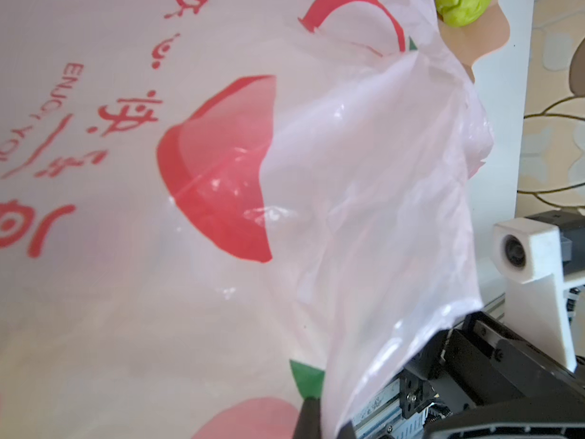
Give me the range from the camera to pixel [548, 416]. Use centimetres. No need to be exact. 13
What depth would a depth sensor at the camera report for pixel [580, 160]? Use centimetres. No need to be exact. 55
pixel [566, 337] or pixel [556, 420] nearer to camera pixel [556, 420]
Tell me the distance from the camera to pixel [347, 412]. Use centimetres. No need to be exact. 8
